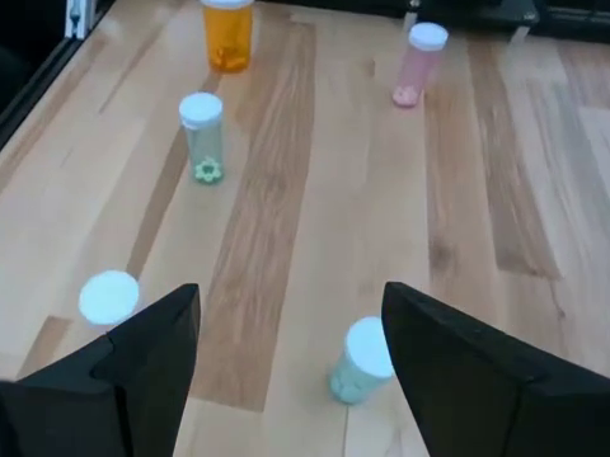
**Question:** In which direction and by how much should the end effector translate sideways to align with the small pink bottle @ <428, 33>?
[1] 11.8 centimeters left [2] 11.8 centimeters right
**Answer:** [2]

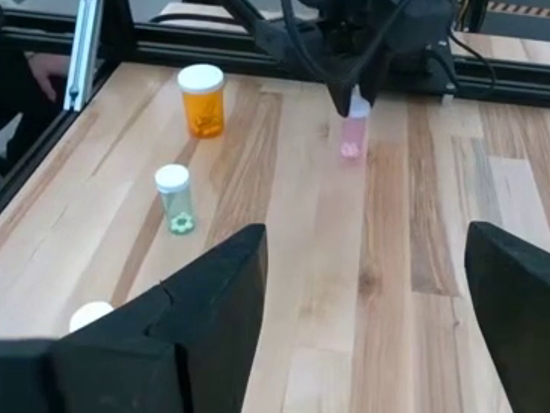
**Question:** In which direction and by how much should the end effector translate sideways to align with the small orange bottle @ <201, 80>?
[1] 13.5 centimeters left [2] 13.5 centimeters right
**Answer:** [1]

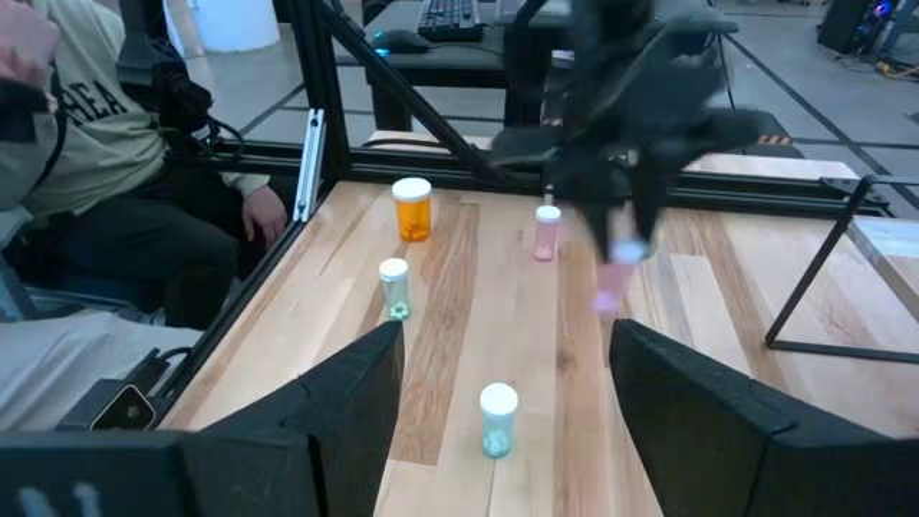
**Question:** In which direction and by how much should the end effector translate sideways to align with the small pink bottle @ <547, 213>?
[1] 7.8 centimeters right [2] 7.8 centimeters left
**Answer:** [1]

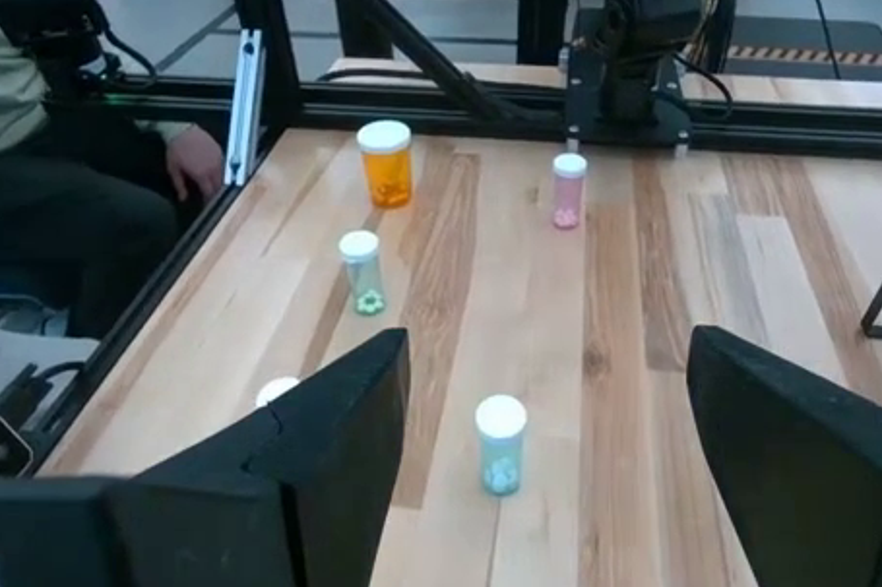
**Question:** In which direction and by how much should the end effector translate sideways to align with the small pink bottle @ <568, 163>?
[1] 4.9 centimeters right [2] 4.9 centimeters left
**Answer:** [1]

